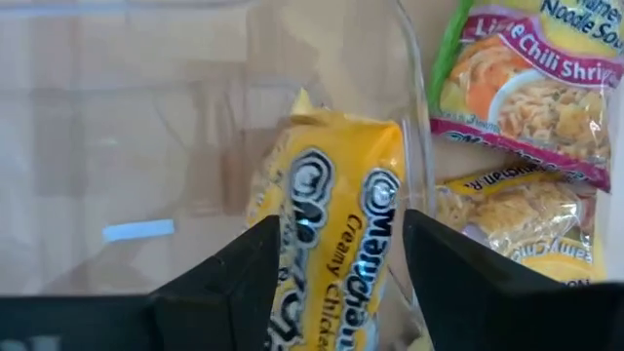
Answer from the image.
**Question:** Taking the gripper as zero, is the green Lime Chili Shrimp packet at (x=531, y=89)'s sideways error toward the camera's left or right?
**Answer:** right

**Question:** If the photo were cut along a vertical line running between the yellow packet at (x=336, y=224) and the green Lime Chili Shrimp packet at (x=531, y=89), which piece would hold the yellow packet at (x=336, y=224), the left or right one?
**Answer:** left

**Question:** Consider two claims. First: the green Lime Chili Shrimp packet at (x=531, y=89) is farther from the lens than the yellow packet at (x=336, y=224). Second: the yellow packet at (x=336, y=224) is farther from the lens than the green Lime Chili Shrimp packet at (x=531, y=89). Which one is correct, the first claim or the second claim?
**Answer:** the first claim

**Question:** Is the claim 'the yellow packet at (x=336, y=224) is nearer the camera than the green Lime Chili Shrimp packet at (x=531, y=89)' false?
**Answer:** no

